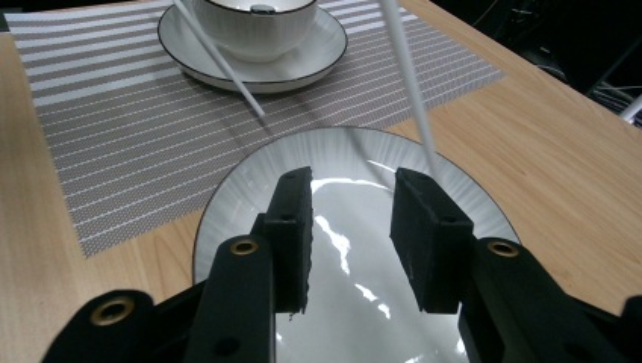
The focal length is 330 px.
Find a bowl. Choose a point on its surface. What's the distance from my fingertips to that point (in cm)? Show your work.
Where the fingertips would meet: at (346, 200), depth: about 11.2 cm
Bowl: at (258, 27), depth: about 26.3 cm
Forward = object depth - fingertip depth = 26.3 - 11.2 = 15.1 cm
Right of the fingertips: about -5.9 cm
Down from the fingertips: about -12.9 cm
Straight-line distance = sqrt(forward^2 + right^2 + down^2) = sqrt(15.1^2 + (-5.9)^2 + (-12.9)^2) = 20.7 cm
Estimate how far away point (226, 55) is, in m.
0.32
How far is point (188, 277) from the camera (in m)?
0.19
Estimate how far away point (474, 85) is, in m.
0.37
